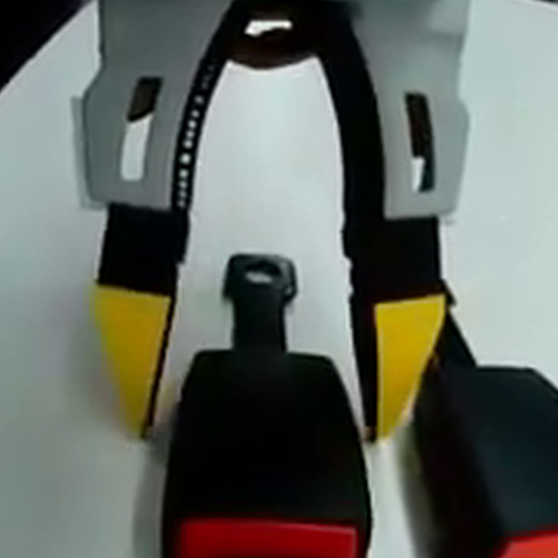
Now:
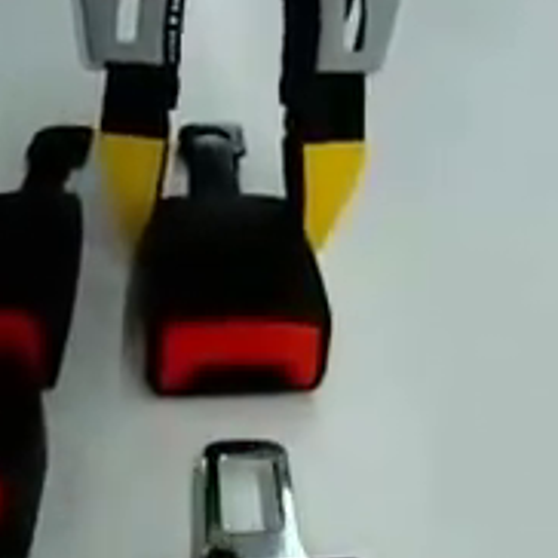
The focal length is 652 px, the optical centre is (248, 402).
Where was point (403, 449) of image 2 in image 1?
out of view
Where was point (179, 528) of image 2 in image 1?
out of view
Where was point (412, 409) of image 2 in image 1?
out of view
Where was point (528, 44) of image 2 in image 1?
out of view
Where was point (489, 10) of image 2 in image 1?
out of view
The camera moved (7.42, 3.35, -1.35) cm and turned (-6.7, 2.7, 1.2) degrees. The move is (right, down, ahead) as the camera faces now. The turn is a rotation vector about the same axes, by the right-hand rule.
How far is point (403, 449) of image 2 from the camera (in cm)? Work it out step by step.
Same point in image 1: out of view, so can't triangulate
Depth ≈ 18.4 cm
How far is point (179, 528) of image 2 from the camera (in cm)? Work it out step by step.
Same point in image 1: out of view, so can't triangulate
Depth ≈ 16.3 cm
